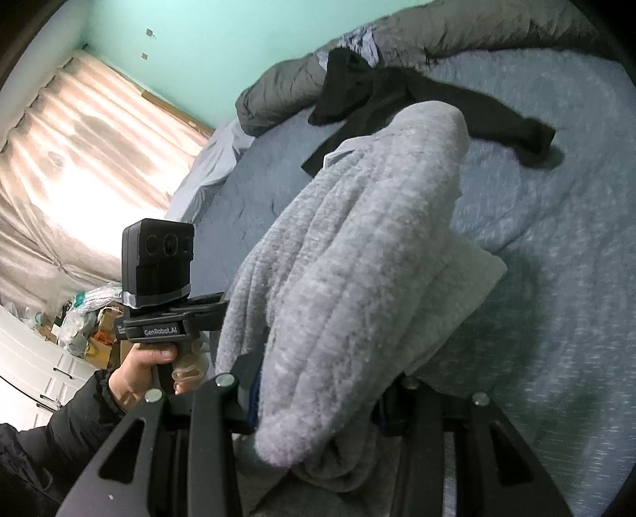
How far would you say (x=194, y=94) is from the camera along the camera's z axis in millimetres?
1269

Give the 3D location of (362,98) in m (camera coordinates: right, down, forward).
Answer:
(0.110, -0.429, 0.479)

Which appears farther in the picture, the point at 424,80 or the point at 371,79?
the point at 371,79

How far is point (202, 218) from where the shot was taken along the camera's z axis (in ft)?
3.538

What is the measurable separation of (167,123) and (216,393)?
217.4 cm

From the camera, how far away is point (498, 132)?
9.18 inches

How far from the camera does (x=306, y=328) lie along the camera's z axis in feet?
0.223

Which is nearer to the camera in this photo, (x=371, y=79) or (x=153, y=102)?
(x=371, y=79)

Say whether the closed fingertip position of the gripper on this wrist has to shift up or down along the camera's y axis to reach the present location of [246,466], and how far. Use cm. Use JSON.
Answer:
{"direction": "down", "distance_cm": 2.6}

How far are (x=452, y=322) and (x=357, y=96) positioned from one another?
0.615 metres

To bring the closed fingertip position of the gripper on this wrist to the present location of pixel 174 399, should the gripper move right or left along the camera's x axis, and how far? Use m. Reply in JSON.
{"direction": "left", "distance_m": 0.049}

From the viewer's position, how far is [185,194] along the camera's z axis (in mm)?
1140

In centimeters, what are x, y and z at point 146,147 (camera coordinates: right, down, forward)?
(-130.8, -97.4, 135.3)

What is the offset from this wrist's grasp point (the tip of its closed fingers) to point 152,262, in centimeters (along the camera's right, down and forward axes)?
(-14.6, -4.7, 5.0)

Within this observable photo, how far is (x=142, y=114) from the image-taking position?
4.084ft

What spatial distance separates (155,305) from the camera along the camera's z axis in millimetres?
184

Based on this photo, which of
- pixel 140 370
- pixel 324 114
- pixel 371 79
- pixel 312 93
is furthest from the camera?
pixel 312 93

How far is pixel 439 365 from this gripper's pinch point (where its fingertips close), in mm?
150

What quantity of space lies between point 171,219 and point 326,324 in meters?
1.286

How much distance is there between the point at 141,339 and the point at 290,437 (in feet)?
0.547

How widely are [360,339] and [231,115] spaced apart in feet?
6.340

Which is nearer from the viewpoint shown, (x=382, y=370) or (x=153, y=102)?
(x=382, y=370)

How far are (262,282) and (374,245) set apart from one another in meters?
0.052

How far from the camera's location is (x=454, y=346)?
204 millimetres

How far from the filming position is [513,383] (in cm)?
14.8

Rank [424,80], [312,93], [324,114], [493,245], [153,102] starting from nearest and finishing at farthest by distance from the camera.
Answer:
1. [493,245]
2. [424,80]
3. [324,114]
4. [312,93]
5. [153,102]

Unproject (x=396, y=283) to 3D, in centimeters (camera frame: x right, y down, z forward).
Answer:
(2.2, 0.3, 6.6)
